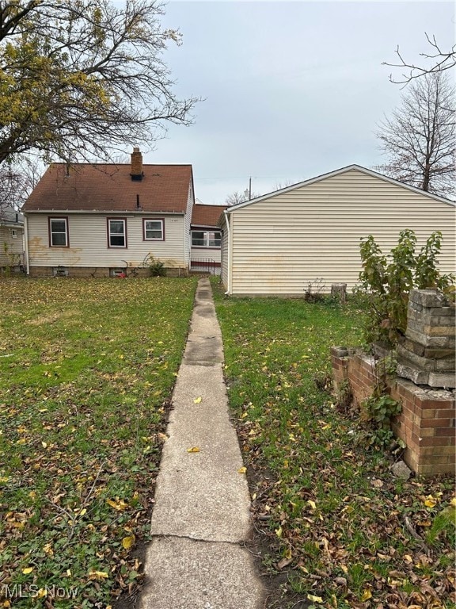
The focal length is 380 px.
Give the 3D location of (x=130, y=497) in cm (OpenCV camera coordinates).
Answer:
(-68, 133, 261)

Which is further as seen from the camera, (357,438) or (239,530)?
(357,438)

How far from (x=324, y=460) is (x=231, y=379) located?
212cm

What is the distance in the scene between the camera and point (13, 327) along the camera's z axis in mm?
7578

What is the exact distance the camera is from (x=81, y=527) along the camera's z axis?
231 centimetres

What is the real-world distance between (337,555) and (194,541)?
2.68 feet

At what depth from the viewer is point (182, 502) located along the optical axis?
2.58m

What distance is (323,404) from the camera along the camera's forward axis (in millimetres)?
3986

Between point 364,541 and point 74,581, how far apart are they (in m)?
1.59

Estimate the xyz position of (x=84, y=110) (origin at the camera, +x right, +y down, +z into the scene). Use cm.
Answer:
(-501, -675, 1316)

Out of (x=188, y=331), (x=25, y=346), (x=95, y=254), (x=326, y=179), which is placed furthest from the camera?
(x=95, y=254)

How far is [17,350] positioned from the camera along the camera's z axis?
5961 millimetres

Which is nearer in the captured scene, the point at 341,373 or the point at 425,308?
the point at 425,308

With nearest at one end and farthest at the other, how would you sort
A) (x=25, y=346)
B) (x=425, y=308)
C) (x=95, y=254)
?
(x=425, y=308)
(x=25, y=346)
(x=95, y=254)

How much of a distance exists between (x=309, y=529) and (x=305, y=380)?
248 cm

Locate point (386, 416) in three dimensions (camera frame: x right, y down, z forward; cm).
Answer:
(125, 88, 296)

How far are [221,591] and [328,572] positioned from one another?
0.56m

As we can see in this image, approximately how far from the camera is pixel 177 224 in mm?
18781

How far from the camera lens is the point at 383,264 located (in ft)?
11.2

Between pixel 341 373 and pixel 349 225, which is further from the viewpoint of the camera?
pixel 349 225

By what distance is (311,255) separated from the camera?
11.9 m

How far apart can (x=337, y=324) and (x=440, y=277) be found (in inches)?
190

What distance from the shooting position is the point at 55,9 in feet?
42.7
